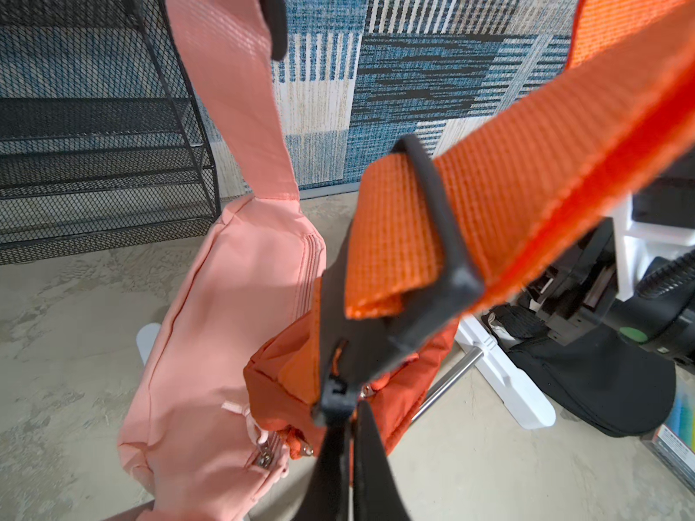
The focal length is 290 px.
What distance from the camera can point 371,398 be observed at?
0.546 ft

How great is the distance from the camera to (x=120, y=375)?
1.258ft

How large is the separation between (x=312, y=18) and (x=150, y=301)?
41.9 centimetres

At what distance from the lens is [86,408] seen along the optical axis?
36.3 cm

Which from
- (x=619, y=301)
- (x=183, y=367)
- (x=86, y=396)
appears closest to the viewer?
(x=619, y=301)

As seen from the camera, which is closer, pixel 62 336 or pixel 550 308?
pixel 550 308

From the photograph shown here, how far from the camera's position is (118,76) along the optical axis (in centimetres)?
33.3

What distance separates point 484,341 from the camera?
420 millimetres

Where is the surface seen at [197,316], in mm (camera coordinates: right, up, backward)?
(-143, -50, -284)

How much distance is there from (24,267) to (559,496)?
2.621 ft

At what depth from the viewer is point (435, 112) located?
538 mm

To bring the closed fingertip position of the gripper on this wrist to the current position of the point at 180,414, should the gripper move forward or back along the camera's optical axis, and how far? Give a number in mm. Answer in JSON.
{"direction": "forward", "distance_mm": 155}

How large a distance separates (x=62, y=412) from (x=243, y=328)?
0.268 m

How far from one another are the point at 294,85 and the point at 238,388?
37.3cm

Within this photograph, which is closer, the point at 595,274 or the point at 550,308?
the point at 595,274

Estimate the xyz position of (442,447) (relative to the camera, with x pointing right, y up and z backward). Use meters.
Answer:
(0.128, -0.234, -0.392)

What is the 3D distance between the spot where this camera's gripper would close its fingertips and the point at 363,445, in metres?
0.023

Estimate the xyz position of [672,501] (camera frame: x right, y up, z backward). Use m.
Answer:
(0.448, -0.309, -0.396)

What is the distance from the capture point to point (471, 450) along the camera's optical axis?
39.4cm

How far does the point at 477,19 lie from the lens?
1.375ft

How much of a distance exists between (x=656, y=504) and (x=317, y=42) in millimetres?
740

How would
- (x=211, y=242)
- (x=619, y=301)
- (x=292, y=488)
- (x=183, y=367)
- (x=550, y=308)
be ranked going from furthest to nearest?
(x=211, y=242) → (x=183, y=367) → (x=550, y=308) → (x=619, y=301) → (x=292, y=488)

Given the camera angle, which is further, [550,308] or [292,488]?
[550,308]

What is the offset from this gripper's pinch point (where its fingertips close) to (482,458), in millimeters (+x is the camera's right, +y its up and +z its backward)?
(179, -200, -294)

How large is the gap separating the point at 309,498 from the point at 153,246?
1.687ft

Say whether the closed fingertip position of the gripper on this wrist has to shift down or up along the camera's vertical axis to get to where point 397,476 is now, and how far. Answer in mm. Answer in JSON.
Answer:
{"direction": "down", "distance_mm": 205}

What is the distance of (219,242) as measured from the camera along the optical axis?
315 millimetres
